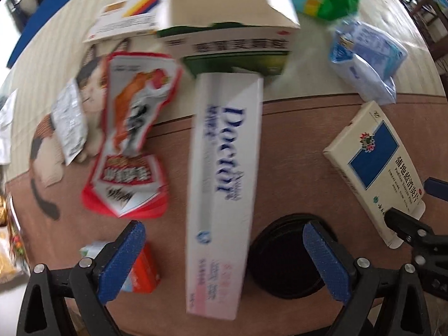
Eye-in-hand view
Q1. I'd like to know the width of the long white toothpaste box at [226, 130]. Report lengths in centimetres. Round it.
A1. 4

